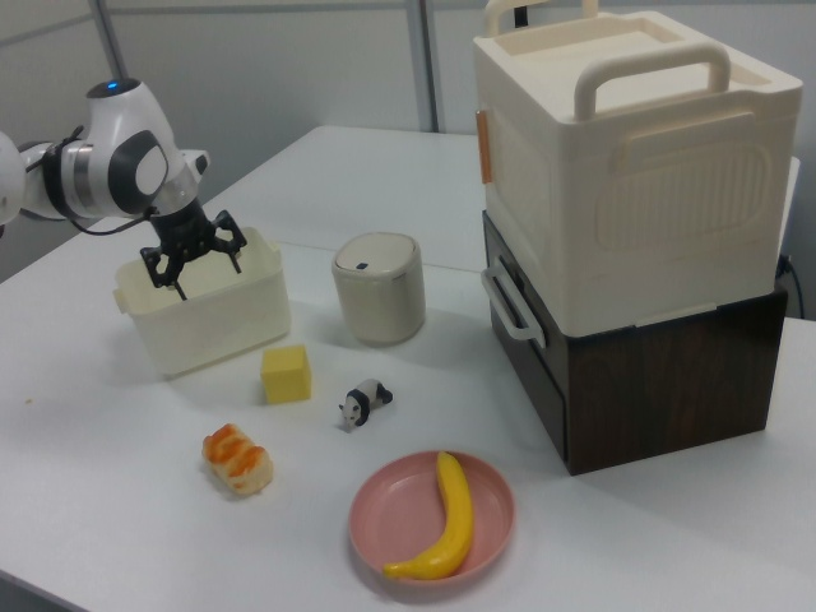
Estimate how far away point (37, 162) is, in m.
0.94
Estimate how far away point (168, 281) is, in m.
1.17
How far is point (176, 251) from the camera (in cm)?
114.3
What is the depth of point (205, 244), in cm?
115.2
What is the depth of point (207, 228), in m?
1.15
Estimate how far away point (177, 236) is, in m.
1.10
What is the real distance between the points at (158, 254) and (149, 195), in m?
0.19
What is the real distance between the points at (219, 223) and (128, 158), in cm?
24.2
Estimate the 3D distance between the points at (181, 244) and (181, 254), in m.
0.01
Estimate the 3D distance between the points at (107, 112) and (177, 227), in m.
0.20
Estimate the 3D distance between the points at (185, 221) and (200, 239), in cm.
5.7
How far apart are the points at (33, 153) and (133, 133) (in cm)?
12.1
